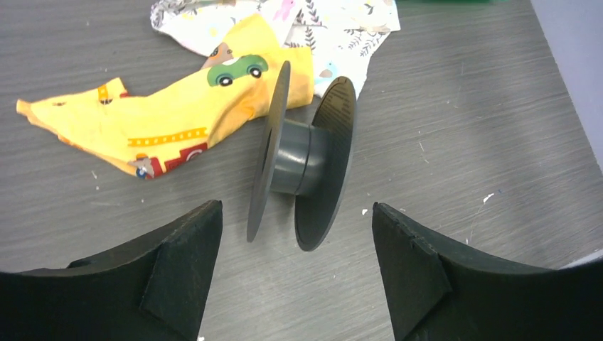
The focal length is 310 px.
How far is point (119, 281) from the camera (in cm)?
6.5
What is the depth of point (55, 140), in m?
0.384
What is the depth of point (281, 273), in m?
0.419
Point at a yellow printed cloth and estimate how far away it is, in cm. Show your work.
Position in the image: (145, 133)
Edges: (70, 144), (312, 57)
Size in the image = √((312 − 70)² + (144 − 57)²) = 257 px
Actual size ≈ 32.9 cm
Depth = focal length × actual size ÷ size in the image = 310 × 32.9 ÷ 257 = 39.7 cm
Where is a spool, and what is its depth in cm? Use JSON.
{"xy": [304, 160], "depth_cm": 31.2}
